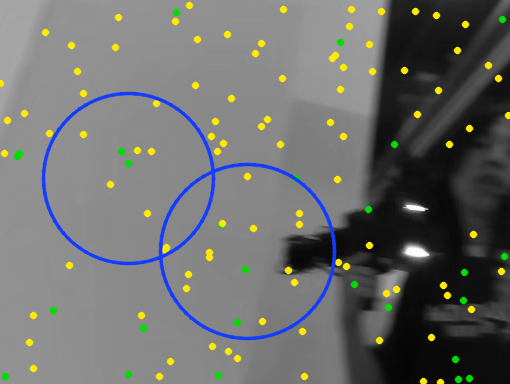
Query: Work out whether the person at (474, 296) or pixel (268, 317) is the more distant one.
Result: Pixel (268, 317).
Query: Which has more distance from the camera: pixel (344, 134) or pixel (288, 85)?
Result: Pixel (344, 134).
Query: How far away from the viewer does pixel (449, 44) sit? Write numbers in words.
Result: Eighteen feet.
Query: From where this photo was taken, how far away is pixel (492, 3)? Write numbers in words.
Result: Fifteen feet.
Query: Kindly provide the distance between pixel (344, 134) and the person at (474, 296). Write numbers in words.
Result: Four feet.
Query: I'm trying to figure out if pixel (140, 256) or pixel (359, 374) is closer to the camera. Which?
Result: Pixel (140, 256).
